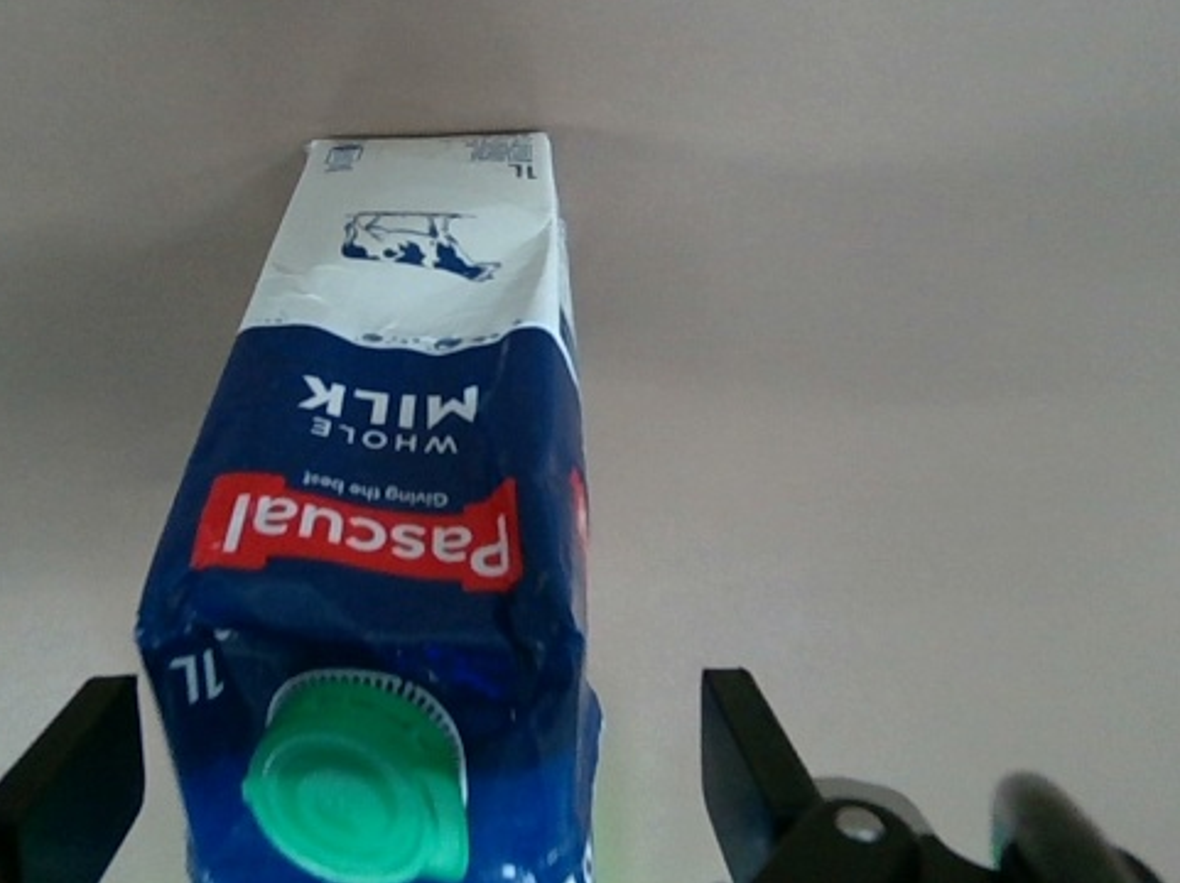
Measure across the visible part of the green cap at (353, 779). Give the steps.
True size ~ 3.2 cm
Endpoints: (246, 779), (464, 779)
Size in pixels = 464 - 246 = 218 px
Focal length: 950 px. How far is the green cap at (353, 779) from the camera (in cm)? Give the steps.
Depth = focal length * true size / size in pixels = 950 * 3.2 / 218 = 13.9 cm
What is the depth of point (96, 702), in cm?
13.6
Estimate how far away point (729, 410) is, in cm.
35.3
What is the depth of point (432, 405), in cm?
18.7
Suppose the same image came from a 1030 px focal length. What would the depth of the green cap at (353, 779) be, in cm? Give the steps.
Depth = focal length * true size / size in pixels = 1030 * 3.2 / 218 = 15.1 cm
